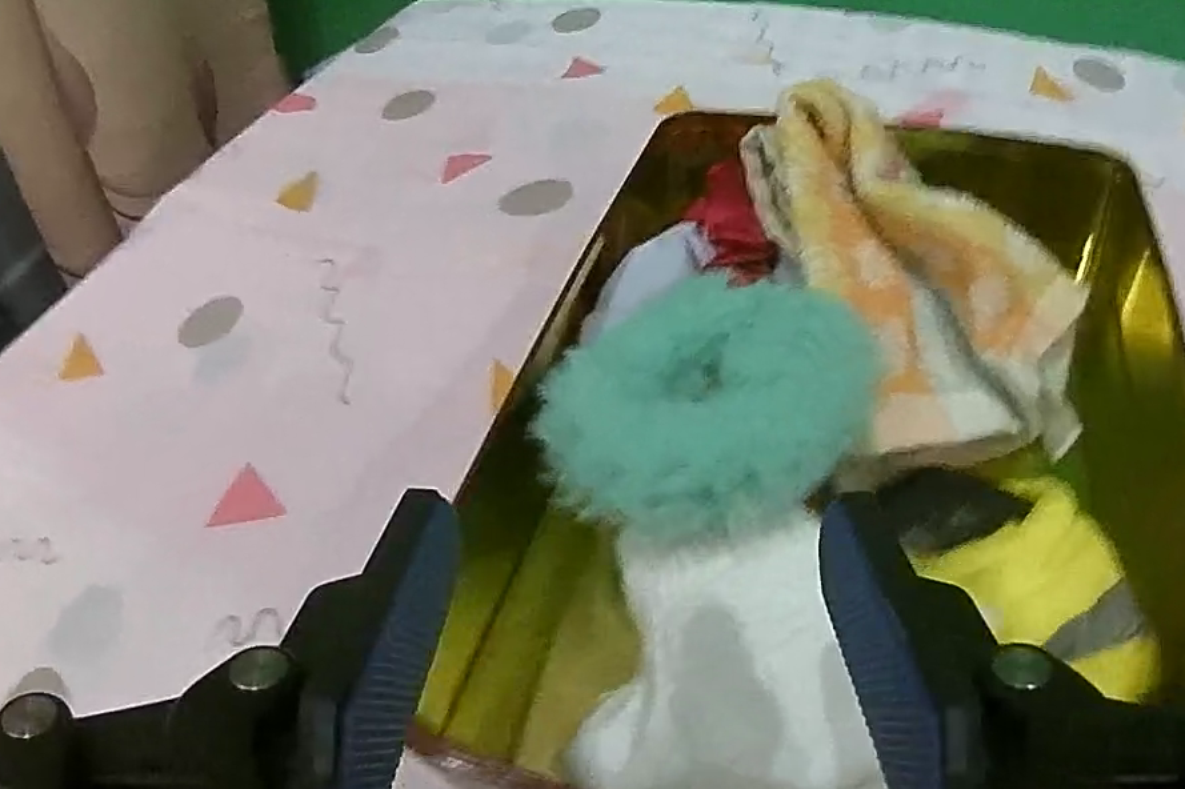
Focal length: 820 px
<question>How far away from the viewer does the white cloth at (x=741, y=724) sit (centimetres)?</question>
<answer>14.9 cm</answer>
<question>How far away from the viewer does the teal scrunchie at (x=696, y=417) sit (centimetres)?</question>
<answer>17.9 cm</answer>
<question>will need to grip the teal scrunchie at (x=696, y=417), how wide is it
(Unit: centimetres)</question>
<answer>8.4 cm</answer>
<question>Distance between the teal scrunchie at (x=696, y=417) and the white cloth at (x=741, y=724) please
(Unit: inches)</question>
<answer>2.6 in</answer>
